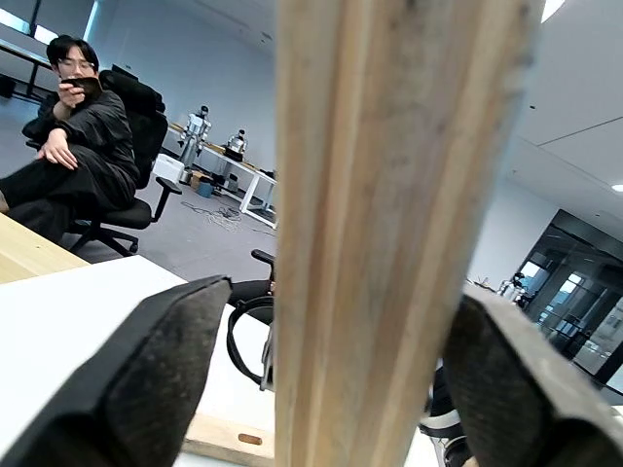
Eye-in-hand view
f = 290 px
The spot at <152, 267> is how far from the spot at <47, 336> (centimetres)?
27.3 centimetres

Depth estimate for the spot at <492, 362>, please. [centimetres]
6.3 centimetres

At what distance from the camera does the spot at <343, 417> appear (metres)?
0.083 metres

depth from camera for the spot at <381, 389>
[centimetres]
8.1 centimetres

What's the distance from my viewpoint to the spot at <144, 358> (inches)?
2.2 inches

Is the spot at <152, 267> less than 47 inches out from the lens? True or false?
true

